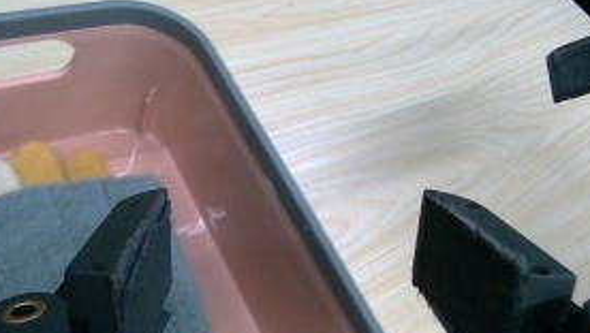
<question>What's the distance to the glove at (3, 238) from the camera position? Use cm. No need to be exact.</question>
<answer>17 cm</answer>
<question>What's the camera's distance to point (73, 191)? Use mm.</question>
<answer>196 mm</answer>
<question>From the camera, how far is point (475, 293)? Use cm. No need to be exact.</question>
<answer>8 cm</answer>
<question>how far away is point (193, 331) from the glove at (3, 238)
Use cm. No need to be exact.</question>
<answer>8 cm</answer>
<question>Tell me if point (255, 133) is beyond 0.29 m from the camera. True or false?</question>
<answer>false</answer>
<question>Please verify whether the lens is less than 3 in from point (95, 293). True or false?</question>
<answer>true</answer>
